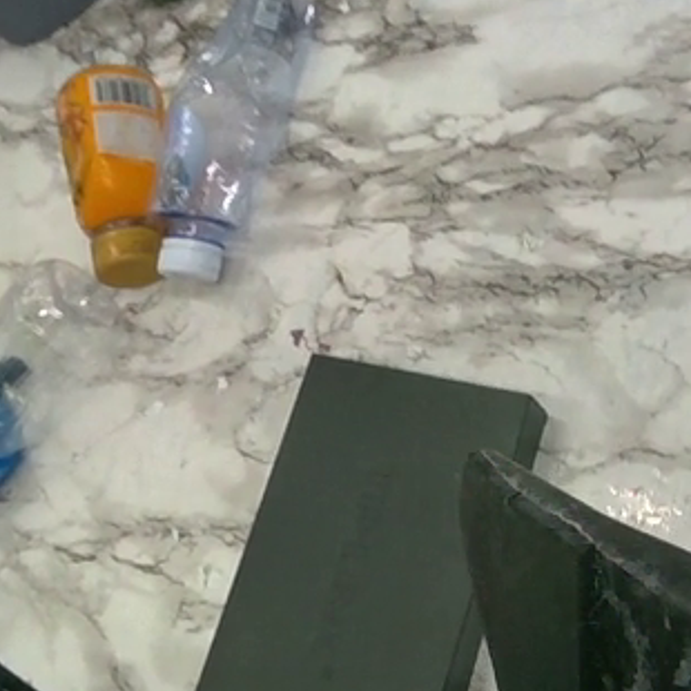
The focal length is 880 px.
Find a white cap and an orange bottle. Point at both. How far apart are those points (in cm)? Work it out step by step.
White cap: pixel (195, 259), depth ≈ 43.8 cm
Orange bottle: pixel (110, 103), depth ≈ 47.0 cm
Gap in the image plane ≈ 10.0 cm
Depth gap = 47.0 − 43.8 = 3.2 cm
Total distance = √(gap in the image plane² + depth gap²) = √(10.0² + 3.2²) = 10.5 cm
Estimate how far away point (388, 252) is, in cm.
41.1
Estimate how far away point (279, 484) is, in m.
0.371
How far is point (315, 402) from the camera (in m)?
0.375
